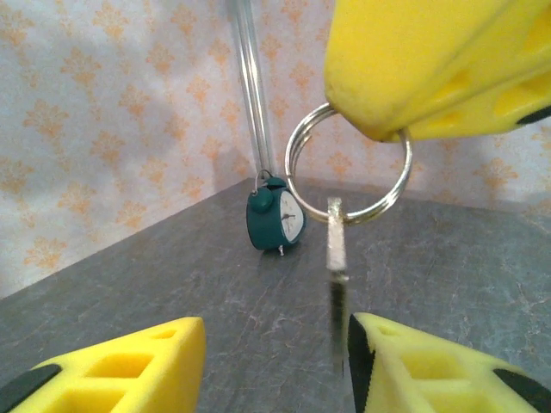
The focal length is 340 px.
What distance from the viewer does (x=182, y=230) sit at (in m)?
0.599

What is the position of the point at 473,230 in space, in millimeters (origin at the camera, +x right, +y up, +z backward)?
(278, -31, -461)

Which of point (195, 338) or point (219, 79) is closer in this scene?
point (195, 338)

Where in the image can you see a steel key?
(336, 249)

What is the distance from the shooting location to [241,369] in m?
0.304

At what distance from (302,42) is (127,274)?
1.740 ft

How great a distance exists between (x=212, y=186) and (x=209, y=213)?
0.112m

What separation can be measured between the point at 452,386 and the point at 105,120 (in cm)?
60.5

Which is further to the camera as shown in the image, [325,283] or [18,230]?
[18,230]

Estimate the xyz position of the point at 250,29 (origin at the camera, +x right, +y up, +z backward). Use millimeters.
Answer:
(-45, 379, -718)

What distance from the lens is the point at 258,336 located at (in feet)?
1.109

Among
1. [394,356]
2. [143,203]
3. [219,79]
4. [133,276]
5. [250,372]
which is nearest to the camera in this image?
[394,356]

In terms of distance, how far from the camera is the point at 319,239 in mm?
497

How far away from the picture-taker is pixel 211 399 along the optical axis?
28.0cm

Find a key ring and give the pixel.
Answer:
(349, 163)

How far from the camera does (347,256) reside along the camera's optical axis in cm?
44.7

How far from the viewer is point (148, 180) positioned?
24.59 inches

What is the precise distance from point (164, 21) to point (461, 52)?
68.1 centimetres

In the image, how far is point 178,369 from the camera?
7.4 cm
